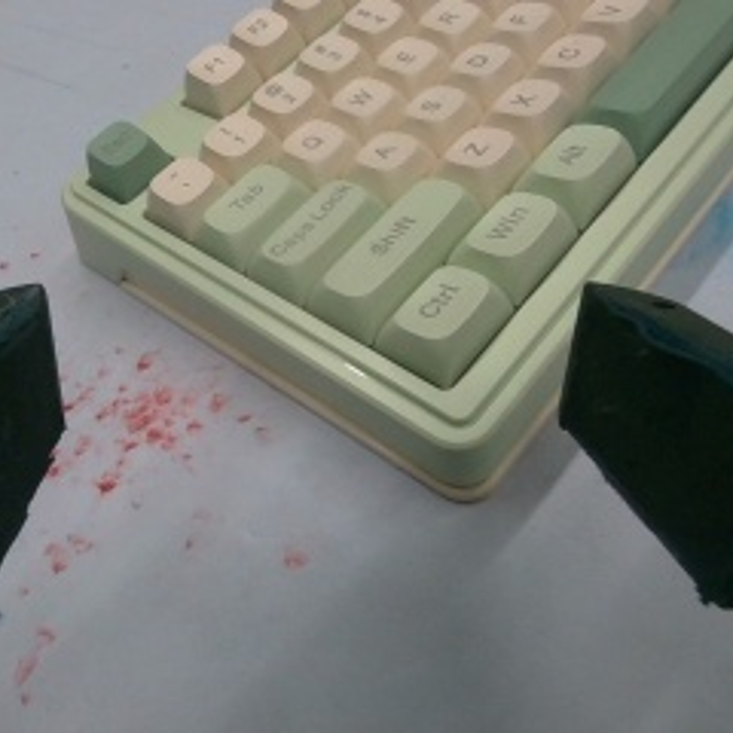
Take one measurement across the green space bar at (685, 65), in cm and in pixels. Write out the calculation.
Physical size ≈ 1.7 cm
Edge pixels: (652, 37), (707, 85)
Size in pixels = √((707 − 652)² + (85 − 37)²) = 73 px
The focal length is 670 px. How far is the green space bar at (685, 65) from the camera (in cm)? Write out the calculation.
Depth = focal length × physical size / size in pixels = 670 × 1.7 / 73 = 15.6 cm
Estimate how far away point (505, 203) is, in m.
0.14
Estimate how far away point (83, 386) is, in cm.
18.2
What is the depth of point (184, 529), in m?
0.15
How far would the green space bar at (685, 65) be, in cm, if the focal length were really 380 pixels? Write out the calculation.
Depth = focal length × physical size / size in pixels = 380 × 1.7 / 73 = 8.8 cm
